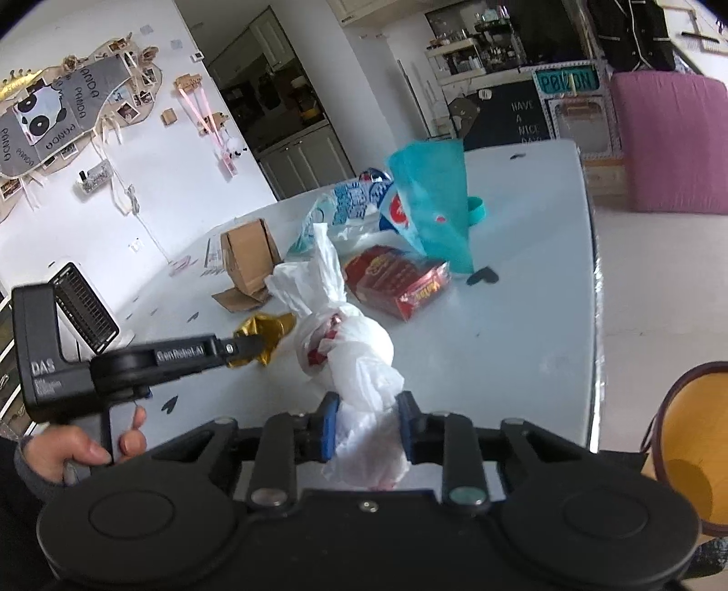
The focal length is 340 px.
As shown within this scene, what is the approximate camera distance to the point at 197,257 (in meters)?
0.858

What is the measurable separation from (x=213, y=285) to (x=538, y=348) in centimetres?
56.5

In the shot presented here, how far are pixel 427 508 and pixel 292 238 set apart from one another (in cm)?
56.8

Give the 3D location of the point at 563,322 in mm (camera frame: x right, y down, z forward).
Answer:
(121, 5, 192)

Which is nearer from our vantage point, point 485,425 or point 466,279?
point 485,425

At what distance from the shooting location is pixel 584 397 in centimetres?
14.7

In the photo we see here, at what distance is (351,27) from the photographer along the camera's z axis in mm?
1639

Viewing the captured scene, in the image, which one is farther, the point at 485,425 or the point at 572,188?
the point at 572,188

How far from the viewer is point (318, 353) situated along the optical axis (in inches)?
5.97

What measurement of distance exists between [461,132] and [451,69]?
1.469 feet

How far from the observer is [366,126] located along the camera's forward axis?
6.923 feet

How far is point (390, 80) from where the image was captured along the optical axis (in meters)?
2.024

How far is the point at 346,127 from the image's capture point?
218.2 centimetres

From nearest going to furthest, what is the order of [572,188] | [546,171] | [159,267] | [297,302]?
[297,302] → [572,188] → [546,171] → [159,267]

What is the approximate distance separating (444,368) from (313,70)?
2.505 metres

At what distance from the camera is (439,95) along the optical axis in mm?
2135

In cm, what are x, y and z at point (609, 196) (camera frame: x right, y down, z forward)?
(144.6, -72.5, 161.2)
